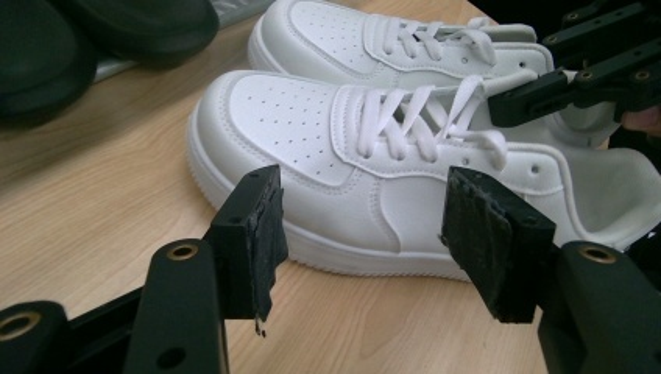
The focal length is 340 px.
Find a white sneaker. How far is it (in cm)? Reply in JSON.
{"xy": [365, 144], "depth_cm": 16.7}
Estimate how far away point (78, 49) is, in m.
0.187
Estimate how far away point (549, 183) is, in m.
0.167
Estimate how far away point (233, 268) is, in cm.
7.4
